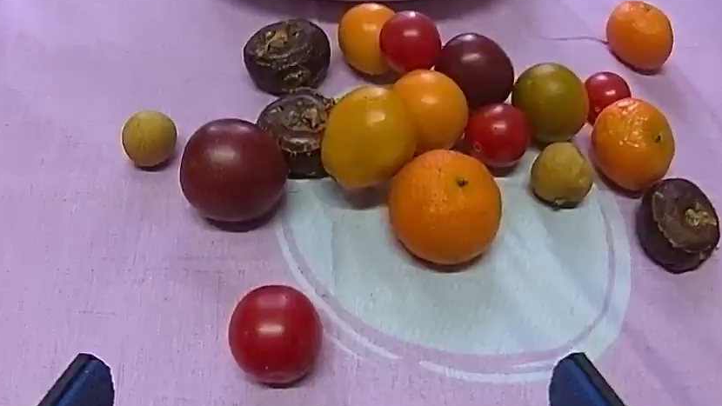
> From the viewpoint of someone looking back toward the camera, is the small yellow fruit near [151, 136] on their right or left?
right
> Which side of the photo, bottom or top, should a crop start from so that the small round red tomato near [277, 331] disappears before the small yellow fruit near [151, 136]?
bottom
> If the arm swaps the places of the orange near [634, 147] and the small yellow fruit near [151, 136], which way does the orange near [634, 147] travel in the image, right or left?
left
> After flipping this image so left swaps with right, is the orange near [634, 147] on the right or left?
left
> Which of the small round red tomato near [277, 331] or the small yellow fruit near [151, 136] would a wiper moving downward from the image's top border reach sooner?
the small yellow fruit
